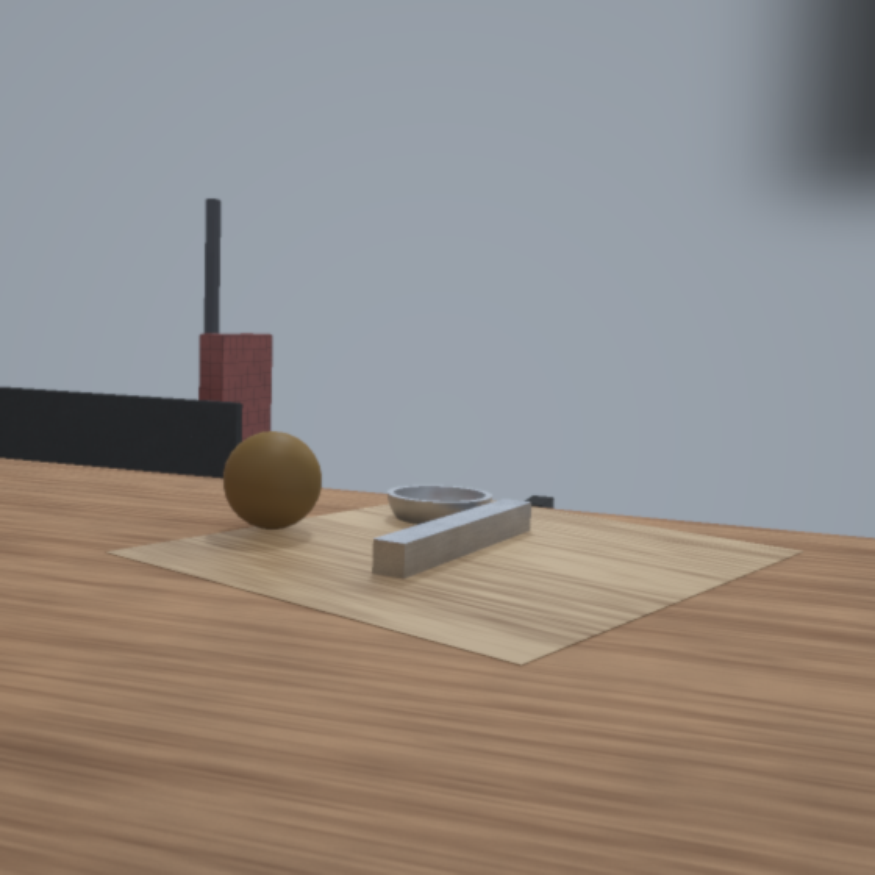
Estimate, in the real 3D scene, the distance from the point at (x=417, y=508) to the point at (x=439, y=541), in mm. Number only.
102
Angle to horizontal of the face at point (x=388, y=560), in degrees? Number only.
90
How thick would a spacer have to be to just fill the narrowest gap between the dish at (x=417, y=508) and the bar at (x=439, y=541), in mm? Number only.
11
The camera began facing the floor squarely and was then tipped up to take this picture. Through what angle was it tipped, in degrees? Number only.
84
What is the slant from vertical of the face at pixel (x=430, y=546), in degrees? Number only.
1
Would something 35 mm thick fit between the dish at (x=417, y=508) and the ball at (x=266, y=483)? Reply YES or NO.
YES.
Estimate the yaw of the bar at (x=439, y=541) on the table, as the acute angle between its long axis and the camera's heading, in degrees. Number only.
28
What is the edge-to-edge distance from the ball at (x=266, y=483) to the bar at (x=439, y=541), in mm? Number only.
77
